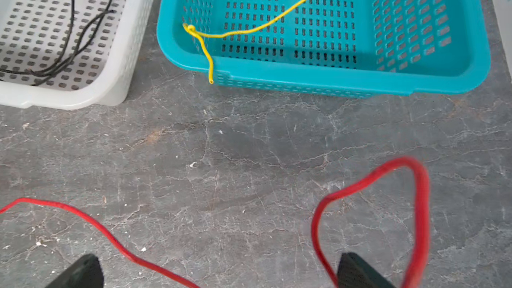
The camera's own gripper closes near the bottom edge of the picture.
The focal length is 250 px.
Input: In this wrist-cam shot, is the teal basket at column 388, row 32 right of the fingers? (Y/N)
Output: Y.
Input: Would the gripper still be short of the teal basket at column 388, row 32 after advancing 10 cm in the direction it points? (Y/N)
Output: Y.
